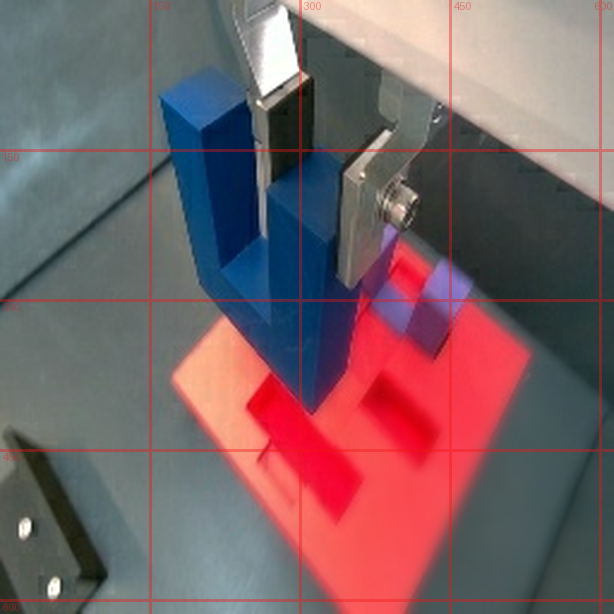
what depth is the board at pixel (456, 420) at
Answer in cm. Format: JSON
{"result_cm": 31.5}

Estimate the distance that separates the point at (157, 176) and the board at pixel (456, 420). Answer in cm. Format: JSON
{"result_cm": 41.8}

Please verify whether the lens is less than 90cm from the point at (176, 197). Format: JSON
{"result": true}

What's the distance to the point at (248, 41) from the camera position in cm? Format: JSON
{"result_cm": 12.0}

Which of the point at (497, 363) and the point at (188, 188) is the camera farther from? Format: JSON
{"result": "point at (497, 363)"}

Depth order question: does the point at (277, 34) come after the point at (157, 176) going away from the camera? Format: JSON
{"result": false}

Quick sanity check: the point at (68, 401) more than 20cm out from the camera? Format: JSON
{"result": true}

